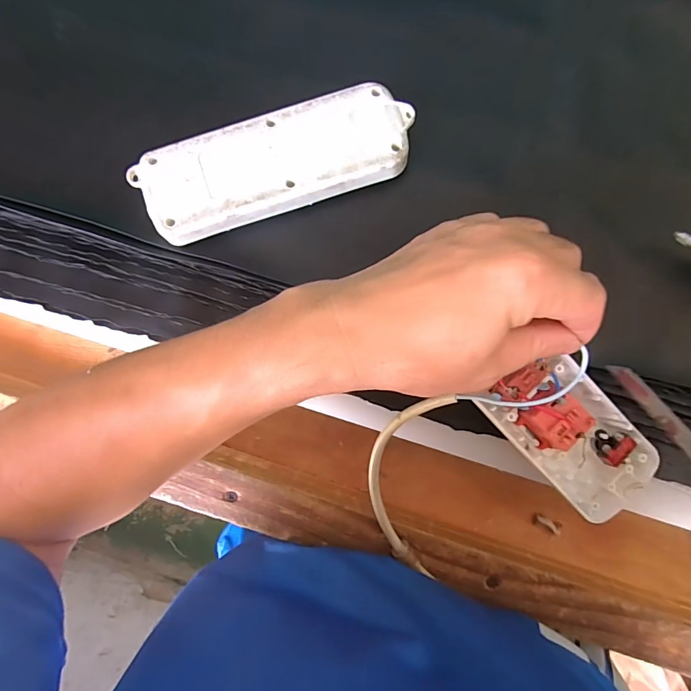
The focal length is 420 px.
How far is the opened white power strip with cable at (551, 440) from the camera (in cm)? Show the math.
Endpoints: (377, 524), (641, 432)
Physical span ≈ 17.0 cm
Span in pixels = √((641 - 377)² + (524 - 432)²) = 280 px
Distance = focal length × physical span / span in pixels = 420 × 17.0 / 280 = 25.5 cm
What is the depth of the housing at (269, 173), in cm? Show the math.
Endpoints: (143, 203), (416, 116)
Physical span ≈ 17.3 cm
Span in pixels = √((416 - 143)² + (203 - 116)²) = 287 px
Distance = focal length × physical span / span in pixels = 420 × 17.3 / 287 = 25.3 cm
